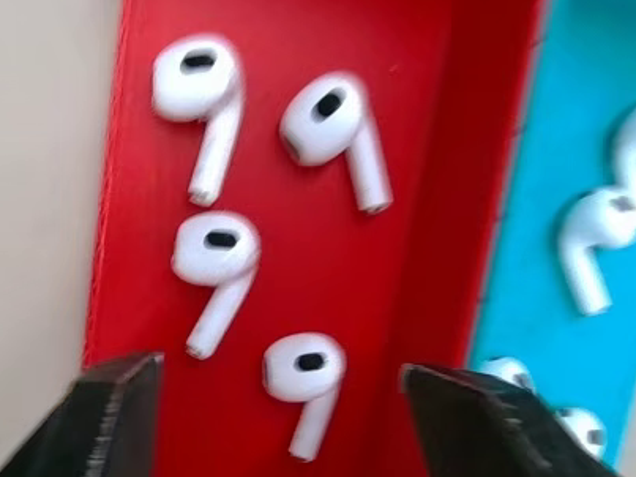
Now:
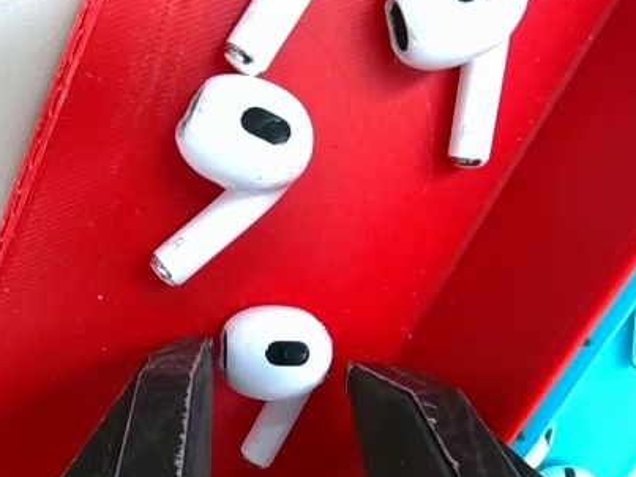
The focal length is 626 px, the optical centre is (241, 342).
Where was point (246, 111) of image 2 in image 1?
[207, 235]
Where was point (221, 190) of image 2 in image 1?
[213, 288]
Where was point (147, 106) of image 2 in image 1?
[153, 253]
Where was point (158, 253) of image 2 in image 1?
[188, 342]
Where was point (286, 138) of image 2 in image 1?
[235, 242]
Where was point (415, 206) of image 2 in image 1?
[354, 253]
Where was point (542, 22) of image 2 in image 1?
[393, 109]
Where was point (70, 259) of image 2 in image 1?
hidden
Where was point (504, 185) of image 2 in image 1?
[413, 218]
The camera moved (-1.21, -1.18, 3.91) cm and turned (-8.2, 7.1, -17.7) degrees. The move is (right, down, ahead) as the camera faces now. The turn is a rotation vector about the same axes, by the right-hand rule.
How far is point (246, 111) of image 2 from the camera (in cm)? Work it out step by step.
Same point in image 1: (207, 235)
Lens distortion: small
Corrected for the turn = (207, 235) rotated by (8.2, -7.1, 17.7) degrees = (177, 121)
Shift in x = 177 - 246 = -69 px
Pixels from centre = 177 - 241 = -64 px
Depth = (focal length * move right - pixels from centre * move ahead) / shift = (626 * (-1.21) - (-64) * 3.91) / (-69) = (-757.46 - (-250.24)) / (-69) = -507.22 / (-69) = 7.4 cm
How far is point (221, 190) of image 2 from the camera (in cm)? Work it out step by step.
Same point in image 1: (213, 288)
Lens distortion: small
Corrected for the turn = (213, 288) rotated by (8.2, -7.1, 17.7) degrees = (167, 178)
Shift in x = 167 - 221 = -54 px
Pixels from centre = 167 - 241 = -74 px
Depth = (focal length * move right - pixels from centre * move ahead) / shift = (626 * (-1.21) - (-74) * 3.91) / (-54) = (-757.46 - (-289.34)) / (-54) = -468.12 / (-54) = 8.7 cm
